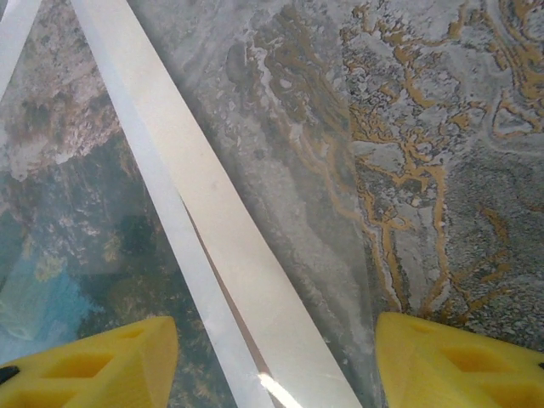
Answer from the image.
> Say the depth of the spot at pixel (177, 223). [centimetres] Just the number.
14.3
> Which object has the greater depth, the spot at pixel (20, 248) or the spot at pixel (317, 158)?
spot at pixel (20, 248)
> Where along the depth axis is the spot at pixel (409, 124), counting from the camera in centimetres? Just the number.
9.1
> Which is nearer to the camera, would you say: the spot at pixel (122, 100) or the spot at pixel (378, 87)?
spot at pixel (378, 87)
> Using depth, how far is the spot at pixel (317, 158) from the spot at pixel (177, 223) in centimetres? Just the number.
7.0
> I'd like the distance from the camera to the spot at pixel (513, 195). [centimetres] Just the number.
7.8
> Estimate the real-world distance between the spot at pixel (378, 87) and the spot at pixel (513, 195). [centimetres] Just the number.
4.5
